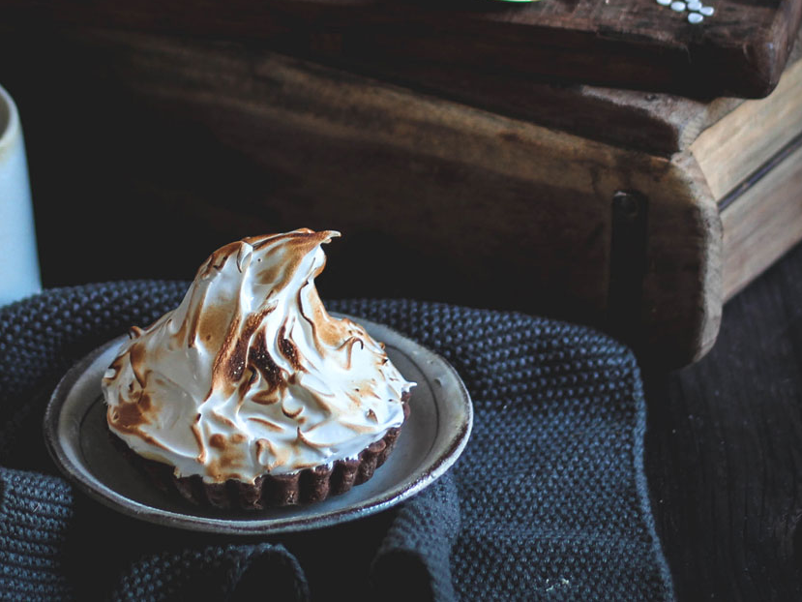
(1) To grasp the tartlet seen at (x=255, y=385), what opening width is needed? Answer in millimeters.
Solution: 84
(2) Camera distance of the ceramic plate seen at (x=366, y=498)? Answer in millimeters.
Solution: 520
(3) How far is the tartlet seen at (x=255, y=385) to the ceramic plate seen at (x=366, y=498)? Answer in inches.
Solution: 1.8
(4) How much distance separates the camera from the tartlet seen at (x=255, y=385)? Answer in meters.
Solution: 0.525
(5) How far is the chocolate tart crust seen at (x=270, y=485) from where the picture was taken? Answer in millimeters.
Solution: 515
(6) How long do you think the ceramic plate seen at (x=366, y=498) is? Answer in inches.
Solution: 4.8
